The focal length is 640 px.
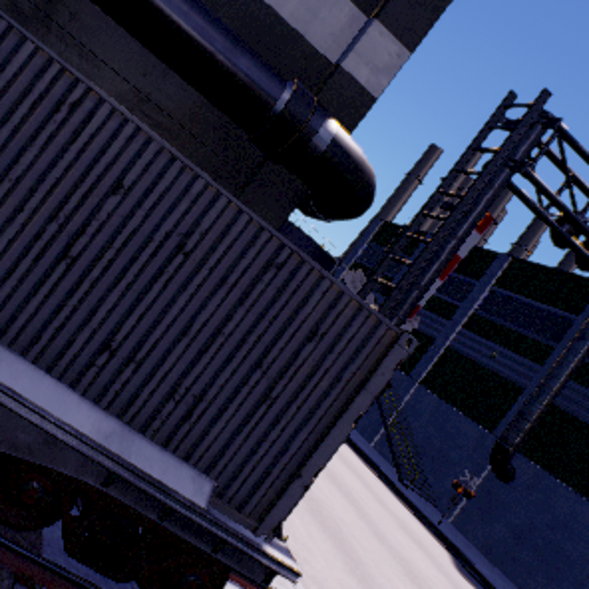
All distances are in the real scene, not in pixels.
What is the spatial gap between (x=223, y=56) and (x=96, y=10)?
2.42m

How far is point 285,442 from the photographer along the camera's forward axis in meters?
6.96

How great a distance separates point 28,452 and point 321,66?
26.4ft

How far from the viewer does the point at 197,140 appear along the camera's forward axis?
10.5 m

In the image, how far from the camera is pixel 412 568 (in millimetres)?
20901

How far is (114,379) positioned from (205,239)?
1.60 m

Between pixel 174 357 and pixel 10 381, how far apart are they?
5.04 ft

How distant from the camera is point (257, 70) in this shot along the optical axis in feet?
29.8

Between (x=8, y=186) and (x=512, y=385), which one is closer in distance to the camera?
(x=8, y=186)

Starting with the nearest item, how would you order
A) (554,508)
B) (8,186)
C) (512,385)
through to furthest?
(8,186) < (554,508) < (512,385)

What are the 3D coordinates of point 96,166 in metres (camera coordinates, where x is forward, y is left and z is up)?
(5.47, 1.80, 1.16)

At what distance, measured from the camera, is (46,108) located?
521cm

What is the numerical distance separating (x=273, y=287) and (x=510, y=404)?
33.2 m

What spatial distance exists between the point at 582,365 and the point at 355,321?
31730 mm

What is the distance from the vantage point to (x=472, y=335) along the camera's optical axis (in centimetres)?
4208

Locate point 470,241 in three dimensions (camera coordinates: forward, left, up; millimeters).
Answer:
(13525, -3444, 1137)

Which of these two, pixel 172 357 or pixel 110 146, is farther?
pixel 172 357

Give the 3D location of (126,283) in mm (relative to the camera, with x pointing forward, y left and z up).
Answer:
(5859, 1596, 109)

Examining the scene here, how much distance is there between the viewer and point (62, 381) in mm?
5902

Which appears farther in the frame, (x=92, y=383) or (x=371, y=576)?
(x=371, y=576)

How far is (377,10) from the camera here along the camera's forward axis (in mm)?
10931

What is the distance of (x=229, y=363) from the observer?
647 centimetres

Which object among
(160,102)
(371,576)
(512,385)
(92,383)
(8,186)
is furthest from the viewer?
(512,385)
